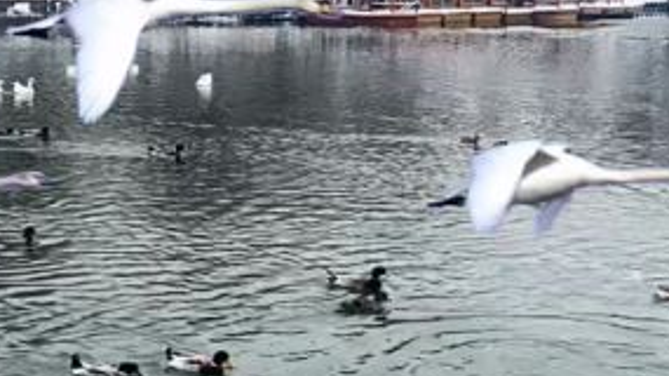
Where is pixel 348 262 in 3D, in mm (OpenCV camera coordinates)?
(253, 1380, 26288)

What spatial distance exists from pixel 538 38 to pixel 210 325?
193 feet

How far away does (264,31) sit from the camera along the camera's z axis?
246 ft

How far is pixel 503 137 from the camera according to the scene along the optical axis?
41.9 meters

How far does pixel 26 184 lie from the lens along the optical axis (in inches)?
277

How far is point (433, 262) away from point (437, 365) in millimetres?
5888

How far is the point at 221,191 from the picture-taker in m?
32.5

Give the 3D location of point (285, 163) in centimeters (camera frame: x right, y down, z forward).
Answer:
(-129, -64, 3643)

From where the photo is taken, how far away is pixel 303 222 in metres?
29.6

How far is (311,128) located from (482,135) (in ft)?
16.7

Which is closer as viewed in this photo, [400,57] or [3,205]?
[3,205]

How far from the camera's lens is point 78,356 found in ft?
65.0

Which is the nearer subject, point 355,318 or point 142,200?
point 355,318

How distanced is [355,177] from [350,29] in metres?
43.3

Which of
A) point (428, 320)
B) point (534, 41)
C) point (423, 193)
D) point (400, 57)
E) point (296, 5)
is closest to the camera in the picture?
point (296, 5)

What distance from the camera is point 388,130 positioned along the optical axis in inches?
1663

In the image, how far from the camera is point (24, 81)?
5047cm

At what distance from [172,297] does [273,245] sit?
4390 millimetres

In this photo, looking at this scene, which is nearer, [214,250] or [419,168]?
[214,250]

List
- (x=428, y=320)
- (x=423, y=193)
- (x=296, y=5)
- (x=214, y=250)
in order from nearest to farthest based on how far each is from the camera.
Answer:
(x=296, y=5)
(x=428, y=320)
(x=214, y=250)
(x=423, y=193)

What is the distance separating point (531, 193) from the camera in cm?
620

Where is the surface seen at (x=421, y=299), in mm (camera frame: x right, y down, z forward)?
(1440, 1865, 23723)

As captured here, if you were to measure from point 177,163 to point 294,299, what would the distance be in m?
12.4
